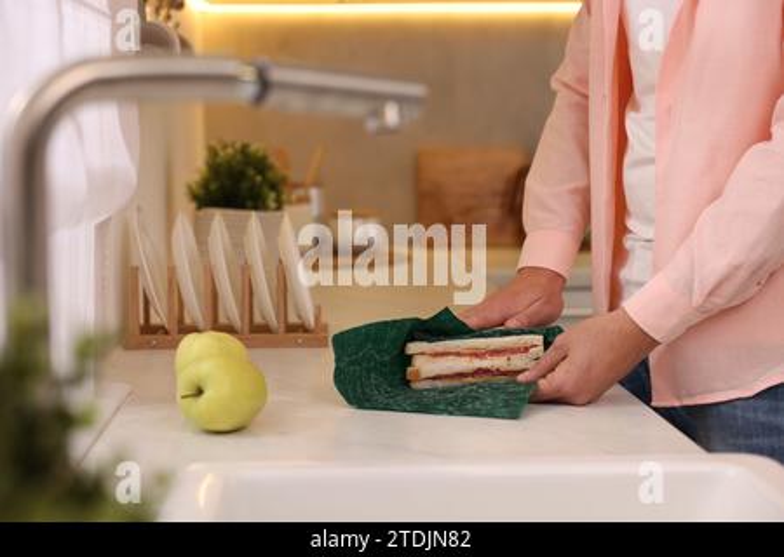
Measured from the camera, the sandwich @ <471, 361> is 189 cm away.
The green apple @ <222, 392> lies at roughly 172 cm from the camera.
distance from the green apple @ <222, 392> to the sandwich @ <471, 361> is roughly 29 cm
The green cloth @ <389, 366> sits 190 cm from the camera.
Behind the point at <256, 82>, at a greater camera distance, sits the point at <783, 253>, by 74 cm.
